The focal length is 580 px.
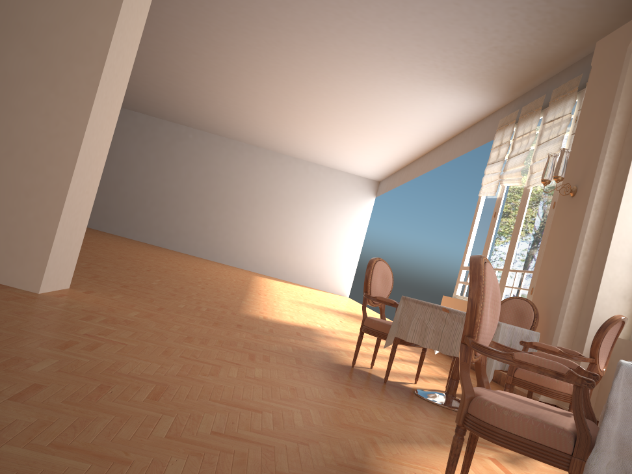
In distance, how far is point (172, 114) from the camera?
688 inches

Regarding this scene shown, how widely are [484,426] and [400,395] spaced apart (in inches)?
84.6

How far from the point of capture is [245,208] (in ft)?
61.9

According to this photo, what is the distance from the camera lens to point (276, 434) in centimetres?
239

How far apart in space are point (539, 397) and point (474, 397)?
306cm

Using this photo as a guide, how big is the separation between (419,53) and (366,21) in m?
1.01

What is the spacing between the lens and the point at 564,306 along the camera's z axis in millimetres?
4763

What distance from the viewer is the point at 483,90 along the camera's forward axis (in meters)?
8.89

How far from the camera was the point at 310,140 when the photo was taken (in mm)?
15859

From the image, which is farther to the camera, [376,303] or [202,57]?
[202,57]

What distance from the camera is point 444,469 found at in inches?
100

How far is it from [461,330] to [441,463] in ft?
4.58

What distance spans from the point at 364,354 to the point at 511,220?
3.09 meters

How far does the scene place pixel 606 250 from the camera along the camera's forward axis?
4628 mm

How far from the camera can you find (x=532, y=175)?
719cm

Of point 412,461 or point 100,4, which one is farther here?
point 100,4

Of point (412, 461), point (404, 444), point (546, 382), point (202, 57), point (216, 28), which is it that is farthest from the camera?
point (202, 57)

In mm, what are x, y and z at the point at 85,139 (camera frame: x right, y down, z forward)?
(-1700, -719, 4258)

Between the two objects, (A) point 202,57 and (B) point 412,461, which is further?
(A) point 202,57

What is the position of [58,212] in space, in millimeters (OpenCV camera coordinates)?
(-1866, -174, 4181)

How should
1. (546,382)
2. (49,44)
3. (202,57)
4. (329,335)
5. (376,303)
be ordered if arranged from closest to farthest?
1. (546,382)
2. (49,44)
3. (376,303)
4. (329,335)
5. (202,57)

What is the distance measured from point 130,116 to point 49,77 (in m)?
15.2

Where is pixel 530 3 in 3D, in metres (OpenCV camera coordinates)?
(2.27, -2.47, 6.16)
